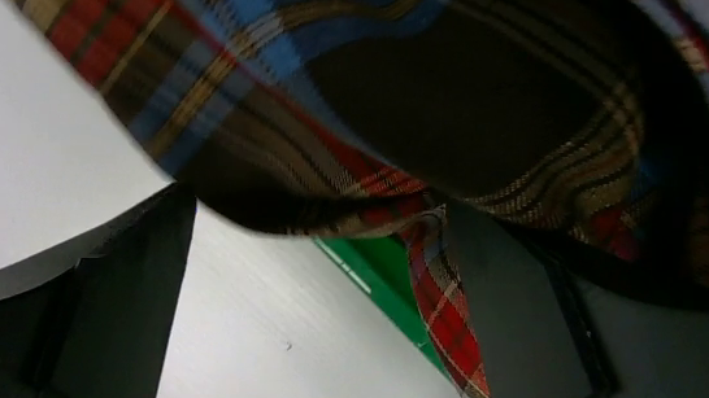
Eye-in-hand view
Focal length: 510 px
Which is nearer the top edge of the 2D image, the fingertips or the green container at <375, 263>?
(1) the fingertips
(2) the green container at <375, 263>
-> 1
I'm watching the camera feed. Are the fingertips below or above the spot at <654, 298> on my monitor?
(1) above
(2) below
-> 1
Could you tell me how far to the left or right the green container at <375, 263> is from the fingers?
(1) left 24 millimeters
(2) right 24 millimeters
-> 2
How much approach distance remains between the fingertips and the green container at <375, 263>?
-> 15 millimeters.
